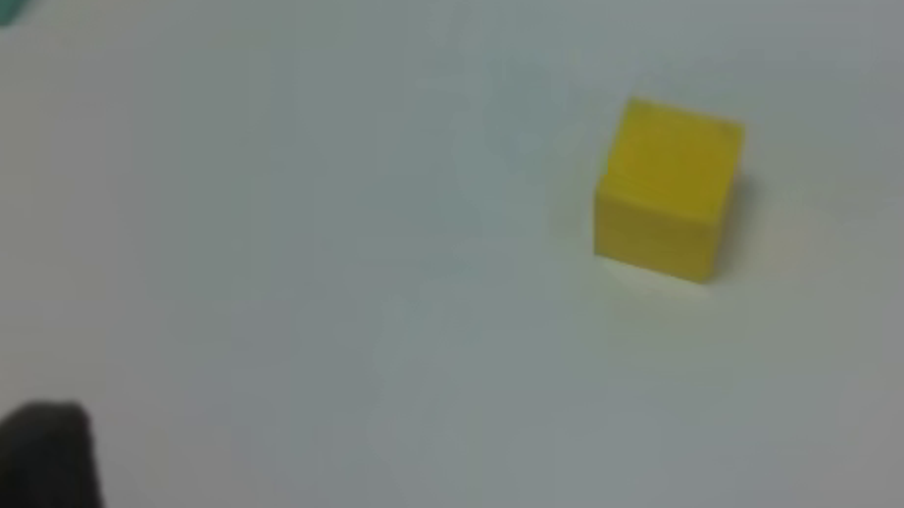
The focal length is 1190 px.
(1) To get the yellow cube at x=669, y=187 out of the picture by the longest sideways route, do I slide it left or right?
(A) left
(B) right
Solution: (A)
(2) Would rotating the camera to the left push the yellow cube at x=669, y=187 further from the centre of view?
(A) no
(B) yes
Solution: (B)
